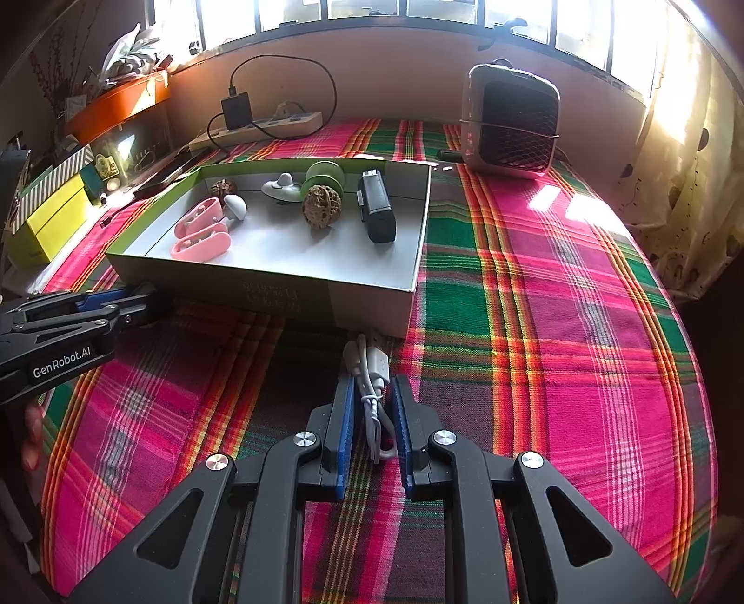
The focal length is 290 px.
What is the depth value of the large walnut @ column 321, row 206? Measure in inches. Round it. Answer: 7 in.
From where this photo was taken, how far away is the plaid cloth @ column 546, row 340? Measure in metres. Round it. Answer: 0.14 m.
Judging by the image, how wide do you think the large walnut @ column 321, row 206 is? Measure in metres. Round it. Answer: 0.03 m.
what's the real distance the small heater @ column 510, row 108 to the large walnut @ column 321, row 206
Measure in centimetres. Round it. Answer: 23 cm.
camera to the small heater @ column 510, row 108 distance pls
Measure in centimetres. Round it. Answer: 21 cm.
